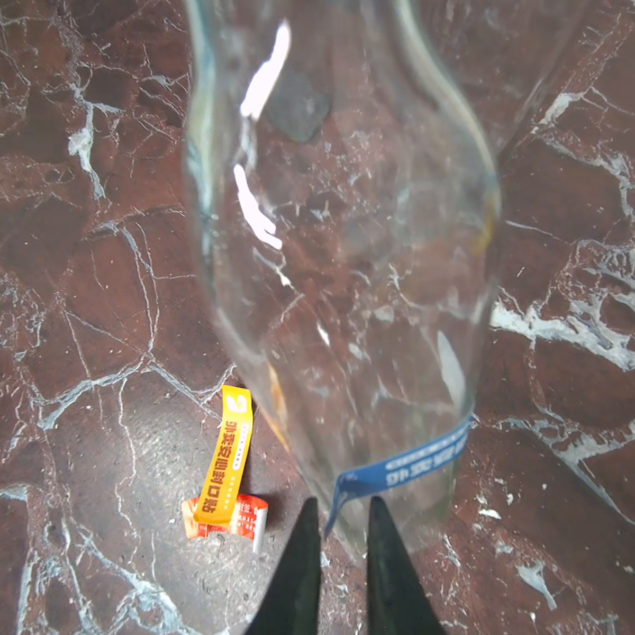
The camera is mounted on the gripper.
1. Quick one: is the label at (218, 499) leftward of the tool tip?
yes
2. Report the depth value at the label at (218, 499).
~20.9 centimetres
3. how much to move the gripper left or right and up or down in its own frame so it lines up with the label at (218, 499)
7.3 centimetres to the left / 9.6 centimetres down
